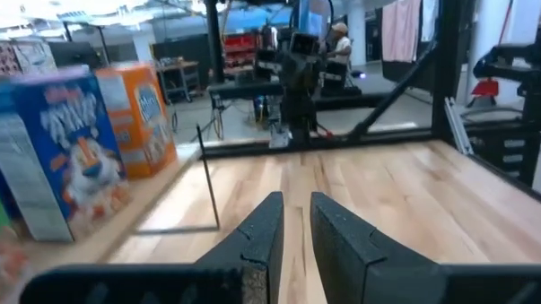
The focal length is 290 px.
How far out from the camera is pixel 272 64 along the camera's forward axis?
1.925ft

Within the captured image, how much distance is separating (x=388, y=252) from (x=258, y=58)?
0.56 m

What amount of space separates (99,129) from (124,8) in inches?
215.40

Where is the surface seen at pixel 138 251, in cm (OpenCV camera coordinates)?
(-20.5, 15.5, 44.9)

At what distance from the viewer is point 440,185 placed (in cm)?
52.8

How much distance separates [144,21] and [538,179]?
5467 mm

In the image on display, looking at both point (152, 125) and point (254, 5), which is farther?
point (254, 5)

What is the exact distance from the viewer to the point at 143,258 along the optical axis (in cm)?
43.1

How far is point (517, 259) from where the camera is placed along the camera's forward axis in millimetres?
342

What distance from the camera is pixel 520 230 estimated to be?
388mm

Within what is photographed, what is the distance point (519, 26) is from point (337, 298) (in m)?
4.33

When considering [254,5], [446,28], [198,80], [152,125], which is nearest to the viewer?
[152,125]

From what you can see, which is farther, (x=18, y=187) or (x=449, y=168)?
(x=449, y=168)

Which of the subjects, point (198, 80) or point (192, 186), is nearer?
point (192, 186)

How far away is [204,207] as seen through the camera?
55.3 cm

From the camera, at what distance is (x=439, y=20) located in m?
0.65

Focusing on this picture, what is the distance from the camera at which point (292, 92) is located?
718 millimetres

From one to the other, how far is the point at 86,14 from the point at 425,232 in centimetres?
566.2

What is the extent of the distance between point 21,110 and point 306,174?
0.52 m

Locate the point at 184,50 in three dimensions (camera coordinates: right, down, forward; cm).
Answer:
(-156.6, -184.3, 527.9)

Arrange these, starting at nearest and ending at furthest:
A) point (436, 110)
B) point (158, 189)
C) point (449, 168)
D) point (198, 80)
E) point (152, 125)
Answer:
1. point (158, 189)
2. point (152, 125)
3. point (449, 168)
4. point (436, 110)
5. point (198, 80)

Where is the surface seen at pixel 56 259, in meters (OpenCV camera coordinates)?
(-0.152, 0.077, 0.204)

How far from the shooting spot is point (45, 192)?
0.20 meters
